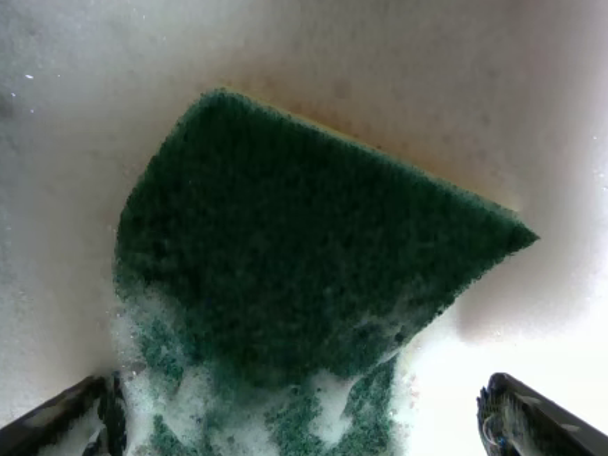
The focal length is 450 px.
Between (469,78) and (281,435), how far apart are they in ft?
0.269

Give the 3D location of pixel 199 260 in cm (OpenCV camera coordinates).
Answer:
(-1.9, 0.6, 8.4)

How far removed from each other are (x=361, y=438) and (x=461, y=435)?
0.088 feet

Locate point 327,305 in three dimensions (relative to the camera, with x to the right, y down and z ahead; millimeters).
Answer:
(5, 15, 87)

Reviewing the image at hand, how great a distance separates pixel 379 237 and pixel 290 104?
2.9 cm

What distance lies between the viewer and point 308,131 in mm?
79

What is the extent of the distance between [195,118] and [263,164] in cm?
1.4

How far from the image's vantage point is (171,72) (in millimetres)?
75

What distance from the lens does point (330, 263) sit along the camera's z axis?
85 mm

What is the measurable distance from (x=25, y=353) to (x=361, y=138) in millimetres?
78

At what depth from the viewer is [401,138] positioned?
0.292ft

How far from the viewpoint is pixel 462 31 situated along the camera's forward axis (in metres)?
0.082

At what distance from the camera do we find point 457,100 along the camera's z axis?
8.7 cm

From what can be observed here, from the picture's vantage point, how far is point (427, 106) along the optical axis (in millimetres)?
86

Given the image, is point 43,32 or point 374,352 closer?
point 43,32

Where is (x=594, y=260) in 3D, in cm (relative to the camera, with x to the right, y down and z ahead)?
(6.6, 0.7, 10.2)

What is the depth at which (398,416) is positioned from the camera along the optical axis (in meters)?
0.108

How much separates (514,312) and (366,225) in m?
0.045

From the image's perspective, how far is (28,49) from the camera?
0.074 m
